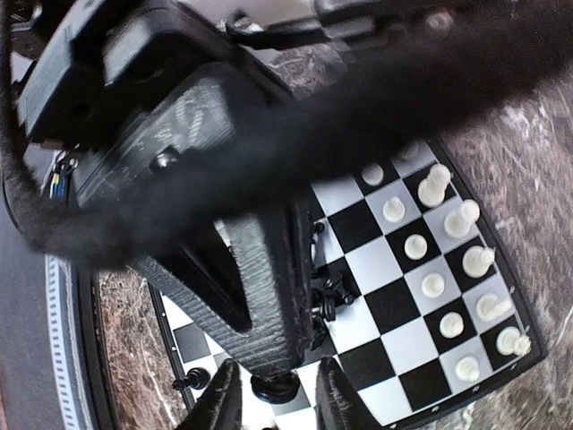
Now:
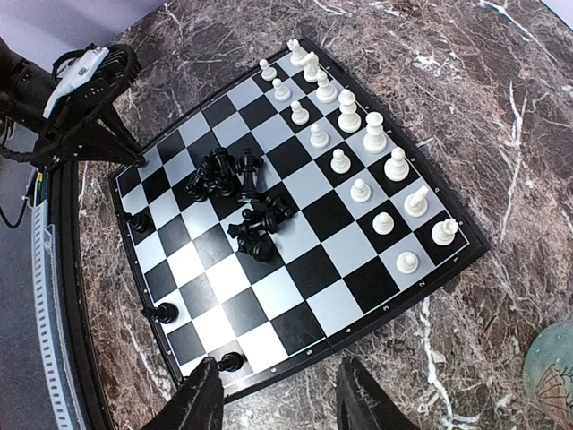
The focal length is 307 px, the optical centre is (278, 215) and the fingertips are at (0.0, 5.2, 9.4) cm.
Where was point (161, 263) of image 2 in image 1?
[193, 324]
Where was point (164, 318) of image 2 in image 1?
[195, 385]
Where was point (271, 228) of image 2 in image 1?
[329, 317]
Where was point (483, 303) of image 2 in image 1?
[526, 403]
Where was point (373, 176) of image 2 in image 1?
[449, 267]
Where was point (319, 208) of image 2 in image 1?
[383, 296]
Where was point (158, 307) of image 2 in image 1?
[188, 373]
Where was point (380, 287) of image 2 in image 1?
[433, 388]
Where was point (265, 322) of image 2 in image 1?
[307, 407]
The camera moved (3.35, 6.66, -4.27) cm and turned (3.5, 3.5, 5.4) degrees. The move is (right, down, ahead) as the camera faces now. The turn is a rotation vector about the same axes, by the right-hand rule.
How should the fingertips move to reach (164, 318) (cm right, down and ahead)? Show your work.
Same point in image 1: (195, 385)
Lens distortion: too large to triangulate
Depth by eye ~ 24.4 cm
Right of the camera ~ -9.9 cm
Down from the camera ~ 8.9 cm
From the fingertips = (right, down, depth) - fingertips = (-9.9, 8.9, 24.4) - (0.0, 5.2, 9.4) = (-9.9, 3.7, 15.0) cm
If I closed now, would that point be between the fingertips? no
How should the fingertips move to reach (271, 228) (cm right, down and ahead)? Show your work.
Same point in image 1: (329, 317)
Lens distortion: small
Without the rotation = (329, 317) rotated by (-3.5, -3.5, -5.4) degrees = (321, 333)
Parallax in y = 333 - 228 = 105 px
Pixels from centre = 333 - 215 = 118 px
Depth = (focal length * move down - pixels from centre * move ahead) / parallax = (307 * 6.66 - 118 * (-4.27)) / 105 = (2044.62 - (-503.86)) / 105 = 2548.48 / 105 = 24.3 cm
Right of the camera = (x - centre x) * depth / focal length = (271 - 278) * 24.3 / 307 = -0.6 cm
Down from the camera = (y - centre y) * depth / focal length = (228 - 215) * 24.3 / 307 = 1.0 cm
From the fingertips = (right, down, depth) - fingertips = (-0.6, 1.0, 24.3) - (0.0, 5.2, 9.4) = (-0.6, -4.2, 14.9) cm
If I closed now, would that point be between the fingertips? no
